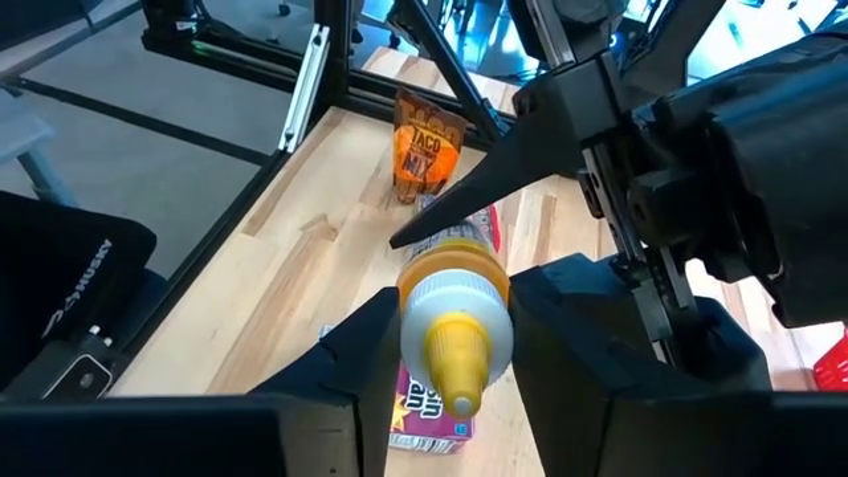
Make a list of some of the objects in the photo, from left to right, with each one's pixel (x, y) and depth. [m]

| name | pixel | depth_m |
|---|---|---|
| purple candy box | [420, 422] | 0.303 |
| taco mix bag | [427, 141] | 0.438 |

